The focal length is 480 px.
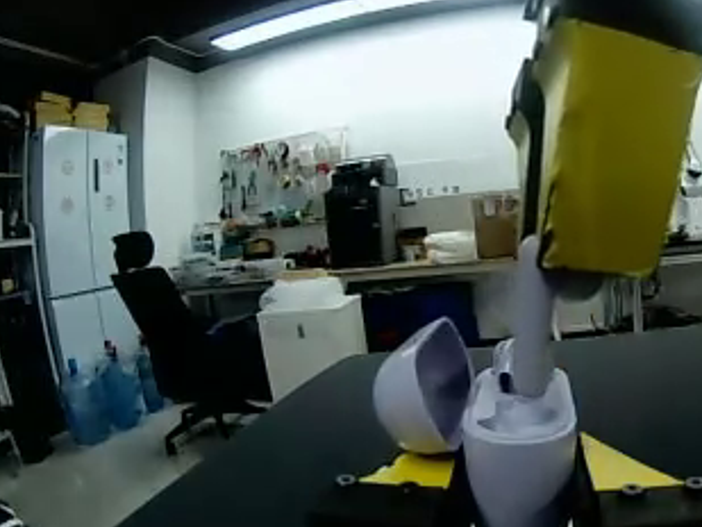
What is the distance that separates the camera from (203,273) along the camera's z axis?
3.317 metres

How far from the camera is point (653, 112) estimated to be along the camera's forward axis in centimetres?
5.7

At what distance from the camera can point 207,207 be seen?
3.931 m

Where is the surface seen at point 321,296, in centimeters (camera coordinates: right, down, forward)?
(-15.0, 15.9, 237.6)

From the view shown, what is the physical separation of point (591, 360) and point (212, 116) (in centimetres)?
394.5

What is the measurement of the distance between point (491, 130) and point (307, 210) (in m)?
1.416

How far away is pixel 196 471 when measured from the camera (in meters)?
0.414

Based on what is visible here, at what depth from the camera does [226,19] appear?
3.318 meters

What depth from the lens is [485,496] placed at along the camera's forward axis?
10.2cm

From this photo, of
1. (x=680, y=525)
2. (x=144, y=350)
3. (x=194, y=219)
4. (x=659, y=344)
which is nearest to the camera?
(x=680, y=525)

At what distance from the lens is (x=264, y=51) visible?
12.151 ft

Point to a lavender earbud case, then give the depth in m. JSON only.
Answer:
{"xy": [521, 441], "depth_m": 0.094}

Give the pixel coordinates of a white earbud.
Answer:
(537, 339)

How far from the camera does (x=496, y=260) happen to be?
2412 millimetres

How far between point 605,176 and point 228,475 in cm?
42.1

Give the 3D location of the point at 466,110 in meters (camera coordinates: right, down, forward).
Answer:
(0.738, -1.036, 3.052)

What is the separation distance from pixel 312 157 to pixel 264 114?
628 millimetres

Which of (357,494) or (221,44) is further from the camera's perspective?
(221,44)

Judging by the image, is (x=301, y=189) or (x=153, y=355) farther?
(x=301, y=189)
